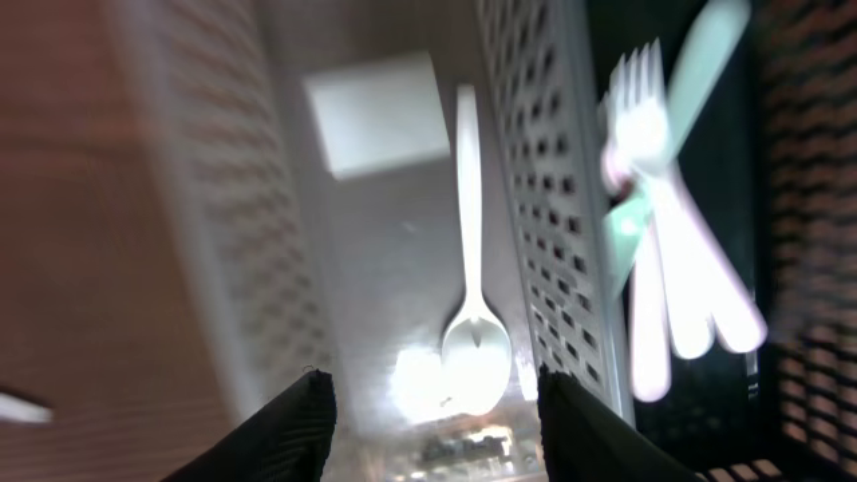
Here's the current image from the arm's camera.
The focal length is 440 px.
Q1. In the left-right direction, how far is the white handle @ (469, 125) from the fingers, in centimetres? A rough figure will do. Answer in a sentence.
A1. The left/right gap between the gripper fingers and the white handle @ (469, 125) measures 2 centimetres right.

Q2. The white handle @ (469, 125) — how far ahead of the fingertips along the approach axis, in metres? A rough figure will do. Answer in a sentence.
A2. Only counting the approach direction, the white handle @ (469, 125) is forward of the fingertip plane by 0.15 metres.

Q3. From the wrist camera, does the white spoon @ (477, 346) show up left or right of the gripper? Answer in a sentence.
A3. To bring the tool in line with the white spoon @ (477, 346), nudge it right.

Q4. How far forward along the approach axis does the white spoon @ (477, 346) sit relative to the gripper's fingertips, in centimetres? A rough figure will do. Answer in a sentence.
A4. For the fingertips to be even with the white spoon @ (477, 346), the arm must advance 12 centimetres.

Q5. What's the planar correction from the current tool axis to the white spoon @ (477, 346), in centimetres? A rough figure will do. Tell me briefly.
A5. The gripper should go 2 centimetres right and 8 centimetres down.

